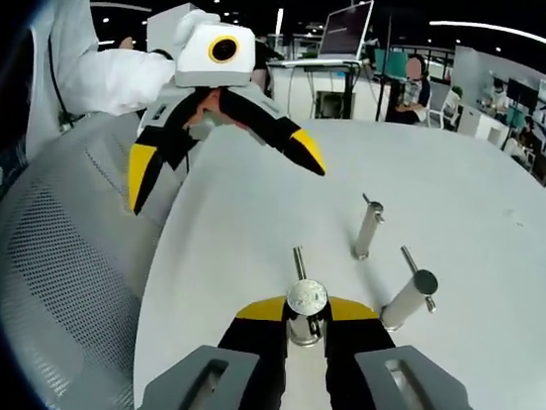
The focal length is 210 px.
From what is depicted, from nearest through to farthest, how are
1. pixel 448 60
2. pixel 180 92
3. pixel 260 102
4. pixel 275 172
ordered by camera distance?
pixel 180 92 < pixel 260 102 < pixel 275 172 < pixel 448 60

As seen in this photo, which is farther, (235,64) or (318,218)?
(318,218)

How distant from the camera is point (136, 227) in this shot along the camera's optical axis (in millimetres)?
232

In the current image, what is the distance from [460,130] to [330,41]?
2.951 metres

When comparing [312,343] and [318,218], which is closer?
[312,343]

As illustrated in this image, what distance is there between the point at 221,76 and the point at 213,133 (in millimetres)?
351

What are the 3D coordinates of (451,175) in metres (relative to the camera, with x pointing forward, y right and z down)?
(0.310, 0.355, -0.061)

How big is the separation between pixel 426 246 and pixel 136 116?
436 millimetres

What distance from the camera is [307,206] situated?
25.9 cm

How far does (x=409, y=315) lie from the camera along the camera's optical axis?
11.0 cm

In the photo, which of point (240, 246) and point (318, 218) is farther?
point (318, 218)

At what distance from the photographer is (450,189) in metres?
0.274

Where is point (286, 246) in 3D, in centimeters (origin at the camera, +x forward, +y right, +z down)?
(21.2, 1.3, 4.2)

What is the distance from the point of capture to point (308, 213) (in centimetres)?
24.9

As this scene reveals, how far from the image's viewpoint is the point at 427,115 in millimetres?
1659

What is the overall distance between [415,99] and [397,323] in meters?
2.340

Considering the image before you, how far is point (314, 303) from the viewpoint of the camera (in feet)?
0.316

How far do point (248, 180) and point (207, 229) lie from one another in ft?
0.349

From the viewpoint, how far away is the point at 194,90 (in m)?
0.168

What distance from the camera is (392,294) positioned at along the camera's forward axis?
0.156 metres

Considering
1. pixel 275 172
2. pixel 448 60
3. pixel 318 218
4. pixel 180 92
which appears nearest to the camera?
pixel 180 92

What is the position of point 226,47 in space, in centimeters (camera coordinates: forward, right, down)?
(14.4, -4.5, -13.7)

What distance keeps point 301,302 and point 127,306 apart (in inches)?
7.91
